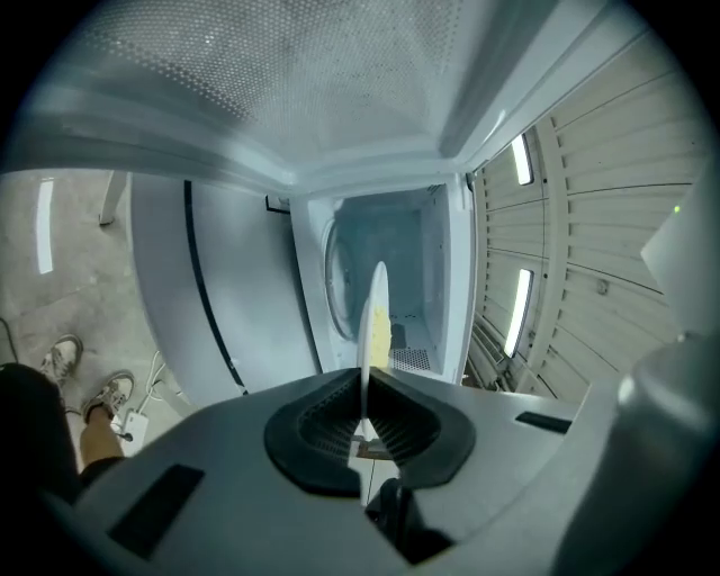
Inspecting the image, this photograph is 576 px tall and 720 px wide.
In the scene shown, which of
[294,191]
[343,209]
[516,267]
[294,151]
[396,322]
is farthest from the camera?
[516,267]

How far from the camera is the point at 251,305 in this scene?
0.556 ft

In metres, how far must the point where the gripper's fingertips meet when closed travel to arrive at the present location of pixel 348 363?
0.213

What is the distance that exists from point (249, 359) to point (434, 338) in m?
0.305

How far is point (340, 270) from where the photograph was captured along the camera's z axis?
30.6 centimetres

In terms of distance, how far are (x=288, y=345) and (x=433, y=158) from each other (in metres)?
0.283

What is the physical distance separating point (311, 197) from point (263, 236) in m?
0.078

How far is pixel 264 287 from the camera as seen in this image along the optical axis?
19.1 centimetres

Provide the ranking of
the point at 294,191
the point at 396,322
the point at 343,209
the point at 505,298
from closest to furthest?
the point at 294,191, the point at 343,209, the point at 396,322, the point at 505,298

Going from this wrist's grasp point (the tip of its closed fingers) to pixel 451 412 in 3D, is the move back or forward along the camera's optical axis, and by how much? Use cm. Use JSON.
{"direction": "back", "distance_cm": 5.8}

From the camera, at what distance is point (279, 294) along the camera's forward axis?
217mm

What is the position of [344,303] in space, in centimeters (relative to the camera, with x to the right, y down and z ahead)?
(-3.2, 3.1, 31.7)

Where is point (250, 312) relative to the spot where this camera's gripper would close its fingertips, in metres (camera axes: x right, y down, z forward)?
(-0.131, -0.025, 0.057)

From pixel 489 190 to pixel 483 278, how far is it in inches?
67.78

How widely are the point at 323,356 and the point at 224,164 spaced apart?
0.275 metres

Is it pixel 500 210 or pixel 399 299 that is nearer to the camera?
pixel 399 299

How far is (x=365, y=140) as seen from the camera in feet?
0.362

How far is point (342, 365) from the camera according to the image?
286 millimetres

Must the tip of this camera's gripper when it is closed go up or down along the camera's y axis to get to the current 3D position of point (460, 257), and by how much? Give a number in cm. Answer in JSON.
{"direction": "up", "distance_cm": 8.9}

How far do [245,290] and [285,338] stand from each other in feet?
0.299

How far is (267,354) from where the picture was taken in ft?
0.603

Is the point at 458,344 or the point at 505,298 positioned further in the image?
the point at 505,298

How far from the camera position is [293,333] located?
239 mm

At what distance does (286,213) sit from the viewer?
23.1cm

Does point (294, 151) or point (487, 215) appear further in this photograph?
point (487, 215)

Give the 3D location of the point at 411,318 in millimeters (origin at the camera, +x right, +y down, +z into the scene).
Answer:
(133, 87, 442)

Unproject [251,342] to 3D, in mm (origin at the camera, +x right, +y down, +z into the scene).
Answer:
(-122, 62, 164)
